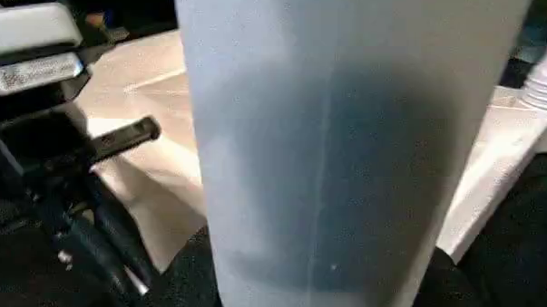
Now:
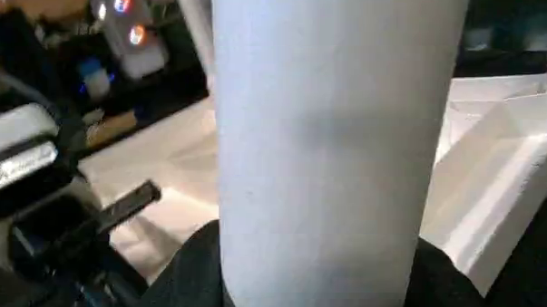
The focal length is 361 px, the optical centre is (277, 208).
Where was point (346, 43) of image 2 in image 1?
out of view
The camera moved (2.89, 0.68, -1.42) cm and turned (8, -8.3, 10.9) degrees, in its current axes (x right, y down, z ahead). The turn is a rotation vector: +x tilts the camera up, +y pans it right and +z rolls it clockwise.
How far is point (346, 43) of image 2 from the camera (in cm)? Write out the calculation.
Same point in image 1: out of view, so can't triangulate
Depth by eye ~ 4.5 cm
